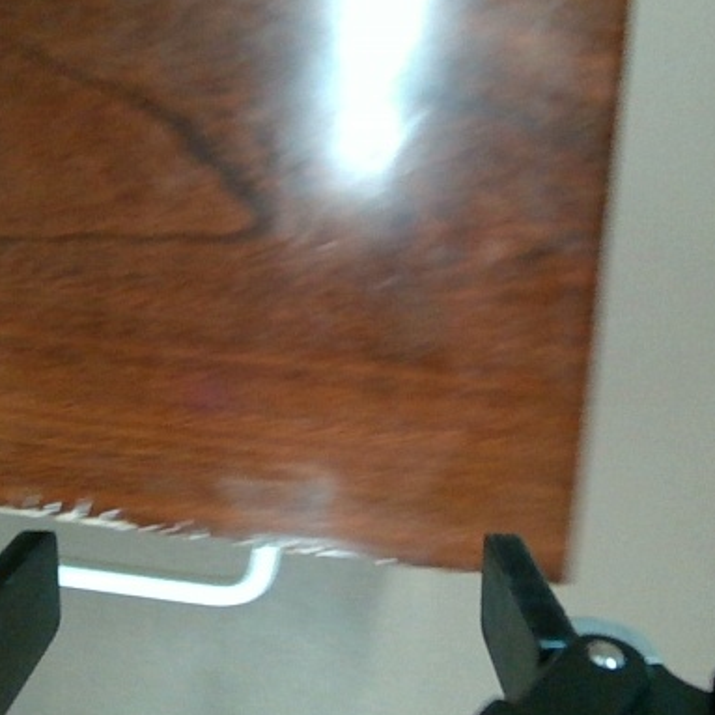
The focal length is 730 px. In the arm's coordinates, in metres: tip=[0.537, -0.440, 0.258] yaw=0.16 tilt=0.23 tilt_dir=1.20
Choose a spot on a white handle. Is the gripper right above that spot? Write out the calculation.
White handle: pixel (154, 592)
Spot straight below the gripper: (260, 522)
Gap right in the image ~ -0.038 m
Gap up in the image ~ -0.034 m
Image right, in the arm's axes = (cos(yaw), sin(yaw)) = (cos(0.16), sin(0.16)) = (0.987, 0.159)
Image up, in the arm's axes = (-sin(yaw), cos(yaw)) = (-0.159, 0.987)
Move = gap right * image right + gap up * image up = -0.038 * (0.987, 0.159) + (-0.034) * (-0.159, 0.987) = (-0.032, -0.040) m
Target = tip + move = (0.537, -0.440) + (-0.032, -0.040) = (0.505, -0.480) m
Length of the move = sqrt((-0.032)**2 + (-0.040)**2) = 0.051 m
Lined up (within 0.02 m)? 0.051 >= 0.02, so no
